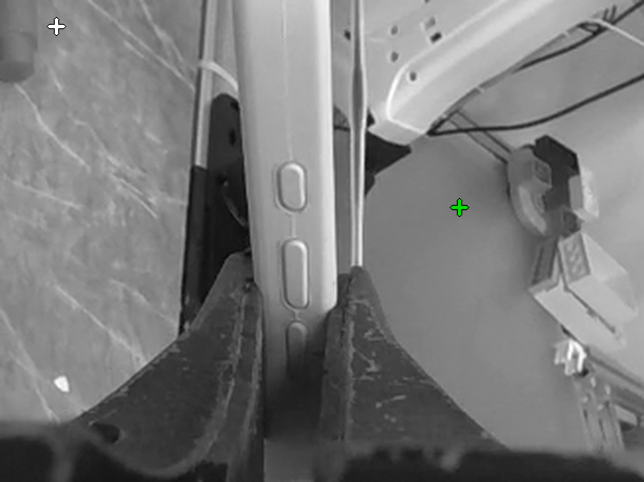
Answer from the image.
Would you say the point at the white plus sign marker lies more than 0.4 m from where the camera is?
yes
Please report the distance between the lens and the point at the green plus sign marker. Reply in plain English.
Estimated at 0.910 m.
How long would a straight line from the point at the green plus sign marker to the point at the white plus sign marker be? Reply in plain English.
approx 0.476 m
